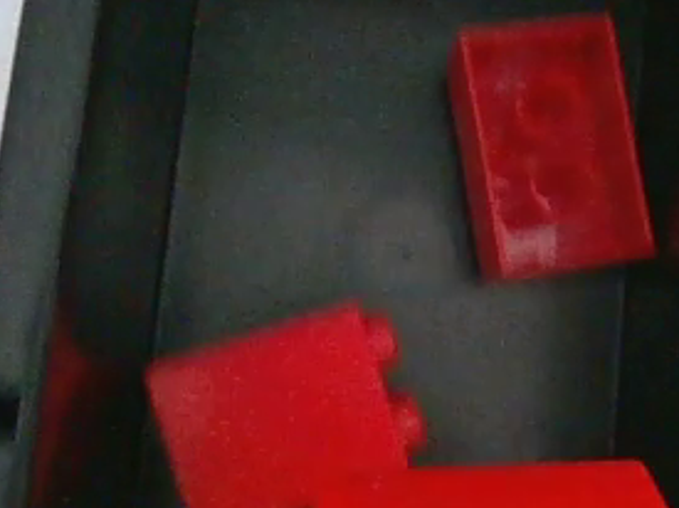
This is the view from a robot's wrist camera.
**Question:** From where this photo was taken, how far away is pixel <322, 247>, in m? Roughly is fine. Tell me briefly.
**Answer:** Approximately 0.21 meters.

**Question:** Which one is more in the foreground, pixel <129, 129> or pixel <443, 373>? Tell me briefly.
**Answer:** Should be pixel <129, 129>.

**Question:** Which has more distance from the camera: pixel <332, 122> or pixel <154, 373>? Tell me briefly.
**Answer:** Looks like pixel <332, 122>.

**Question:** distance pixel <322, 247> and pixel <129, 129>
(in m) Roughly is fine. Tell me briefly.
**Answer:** About 0.06 meters, straight-line.

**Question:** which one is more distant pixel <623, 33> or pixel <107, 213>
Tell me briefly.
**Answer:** The farther one is pixel <623, 33>.

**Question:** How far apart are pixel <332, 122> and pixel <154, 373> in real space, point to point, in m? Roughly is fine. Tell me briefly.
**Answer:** 0.07 meters

